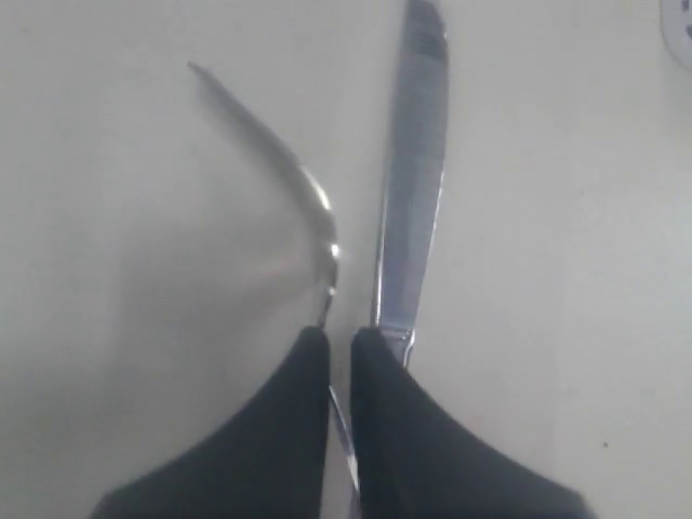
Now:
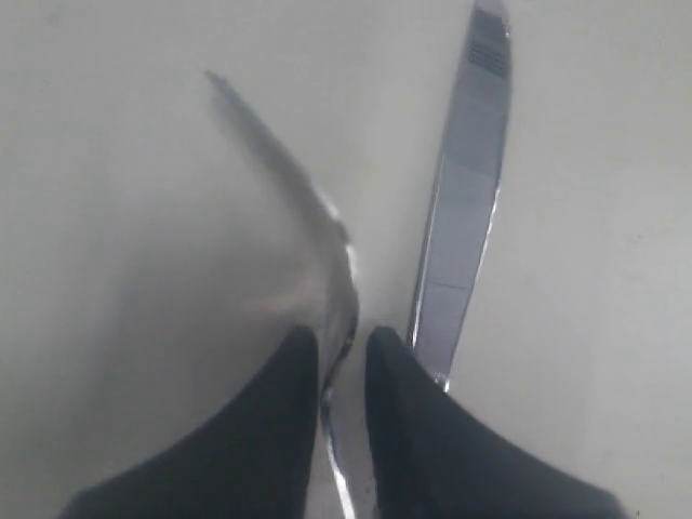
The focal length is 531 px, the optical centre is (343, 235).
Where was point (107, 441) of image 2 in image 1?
[100, 414]
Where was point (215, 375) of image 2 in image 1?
[193, 349]
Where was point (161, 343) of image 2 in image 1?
[142, 323]
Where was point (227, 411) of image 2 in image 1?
on the gripper
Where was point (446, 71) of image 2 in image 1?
[380, 68]
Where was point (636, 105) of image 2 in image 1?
[556, 85]
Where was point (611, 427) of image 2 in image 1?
[560, 375]
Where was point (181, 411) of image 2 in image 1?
[164, 383]
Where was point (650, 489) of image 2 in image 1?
[602, 429]
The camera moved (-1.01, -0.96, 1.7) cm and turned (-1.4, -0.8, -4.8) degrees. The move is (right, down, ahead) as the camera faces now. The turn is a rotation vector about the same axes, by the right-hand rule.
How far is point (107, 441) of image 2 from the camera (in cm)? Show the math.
Same point in image 1: (100, 414)
Lens distortion: small
Corrected for the turn = (100, 414) rotated by (1.4, 0.8, 4.8) degrees = (97, 378)
Shift in y = 378 - 441 = -63 px
Pixels from centre = 378 - 235 = 143 px
Depth = (focal length * move down - pixels from centre * move ahead) / shift = (531 * (-0.96) - 143 * 1.7) / (-63) = (-509.76 - 243.1) / (-63) = -752.86 / (-63) = 12.0 cm
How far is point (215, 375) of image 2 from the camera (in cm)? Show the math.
Same point in image 1: (193, 349)
Lens distortion: small
Corrected for the turn = (193, 349) rotated by (1.4, 0.8, 4.8) degrees = (193, 323)
Shift in y = 323 - 375 = -52 px
Pixels from centre = 323 - 235 = 88 px
Depth = (focal length * move down - pixels from centre * move ahead) / shift = (531 * (-0.96) - 88 * 1.7) / (-52) = (-509.76 - 149.6) / (-52) = -659.36 / (-52) = 12.7 cm
